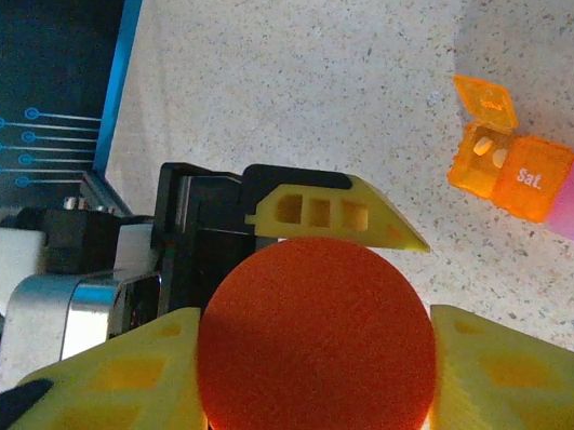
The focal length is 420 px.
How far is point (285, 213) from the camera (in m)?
0.153
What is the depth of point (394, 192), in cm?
29.2
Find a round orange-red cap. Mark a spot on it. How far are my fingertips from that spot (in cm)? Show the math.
Where the fingertips would meet: at (320, 332), depth ≈ 9.3 cm
Round orange-red cap: at (318, 338), depth ≈ 7.6 cm
Ahead = object depth - fingertip depth = 7.6 - 9.3 = -1.7 cm
Right of the fingertips ≈ -0.1 cm
Down from the fingertips ≈ -0.5 cm
Distance = sqrt(ahead^2 + right^2 + down^2) = sqrt((-1.7)^2 + (-0.1)^2 + (-0.5)^2) = 1.8 cm
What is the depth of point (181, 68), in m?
0.489
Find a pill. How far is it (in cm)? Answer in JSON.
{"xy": [483, 144], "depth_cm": 23.7}
